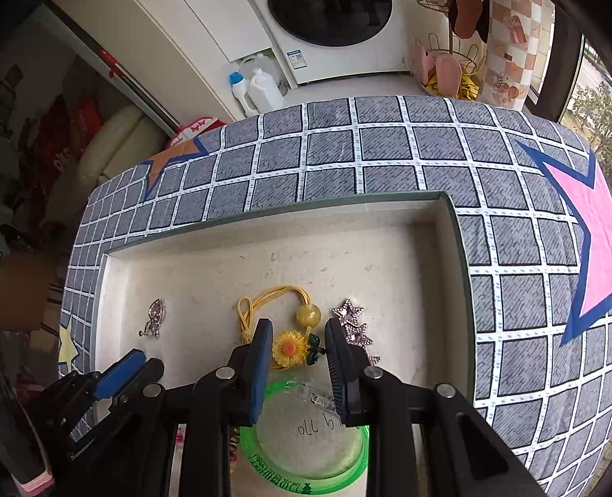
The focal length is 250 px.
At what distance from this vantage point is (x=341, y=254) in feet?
0.480

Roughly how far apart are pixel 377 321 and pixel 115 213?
13.79 inches

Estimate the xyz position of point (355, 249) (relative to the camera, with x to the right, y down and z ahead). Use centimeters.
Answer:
(3.0, 0.1, 14.5)

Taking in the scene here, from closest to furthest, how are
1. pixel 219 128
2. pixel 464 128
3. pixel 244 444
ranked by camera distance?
pixel 244 444 → pixel 464 128 → pixel 219 128

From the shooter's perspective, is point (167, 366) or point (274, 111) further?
point (274, 111)

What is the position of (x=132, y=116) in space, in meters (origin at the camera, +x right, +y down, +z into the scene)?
(-0.800, -0.645, 0.817)

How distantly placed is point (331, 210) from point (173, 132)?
1240 millimetres

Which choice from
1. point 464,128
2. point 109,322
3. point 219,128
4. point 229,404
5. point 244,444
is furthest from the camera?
point 219,128

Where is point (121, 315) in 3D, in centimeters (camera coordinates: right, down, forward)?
(-19.0, 6.6, 19.3)

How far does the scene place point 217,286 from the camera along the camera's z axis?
0.165 m

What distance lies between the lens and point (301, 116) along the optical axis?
0.647 feet

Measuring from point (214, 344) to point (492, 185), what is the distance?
223 millimetres

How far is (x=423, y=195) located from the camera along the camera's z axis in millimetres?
113

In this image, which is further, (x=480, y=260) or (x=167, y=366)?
(x=167, y=366)

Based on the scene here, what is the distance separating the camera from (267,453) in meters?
0.111

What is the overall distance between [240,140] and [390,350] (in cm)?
21.6

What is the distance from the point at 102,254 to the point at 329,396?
329mm

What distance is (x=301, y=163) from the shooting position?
0.601ft

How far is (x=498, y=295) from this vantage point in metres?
0.110

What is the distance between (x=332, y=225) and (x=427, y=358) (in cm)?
9.4

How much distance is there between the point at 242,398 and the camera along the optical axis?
67 millimetres

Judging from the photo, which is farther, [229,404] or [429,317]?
[429,317]

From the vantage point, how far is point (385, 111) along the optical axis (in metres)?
0.174
